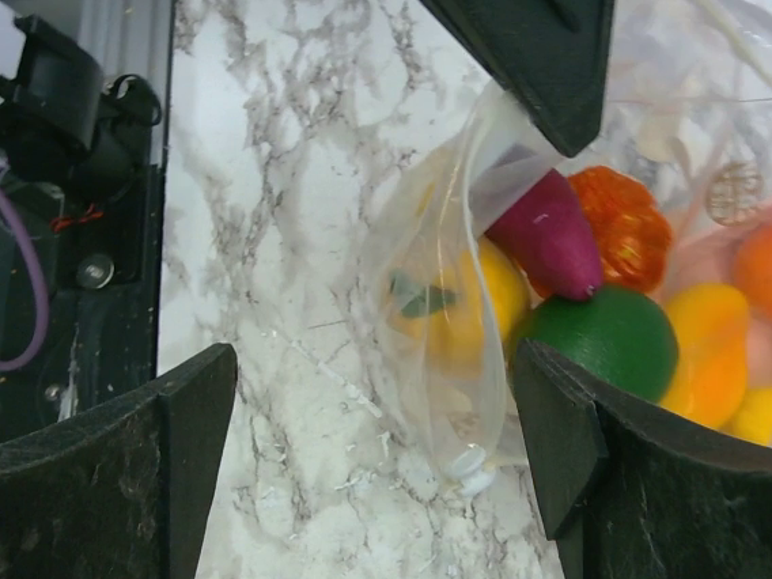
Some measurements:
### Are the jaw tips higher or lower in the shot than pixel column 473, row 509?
higher

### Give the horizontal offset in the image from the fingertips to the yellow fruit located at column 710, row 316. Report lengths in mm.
217 to the right

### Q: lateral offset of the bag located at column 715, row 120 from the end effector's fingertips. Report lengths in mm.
285 to the right

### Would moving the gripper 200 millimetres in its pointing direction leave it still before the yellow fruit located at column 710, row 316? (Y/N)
N

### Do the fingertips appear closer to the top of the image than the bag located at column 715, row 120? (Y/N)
N

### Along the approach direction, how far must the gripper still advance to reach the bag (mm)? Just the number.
316

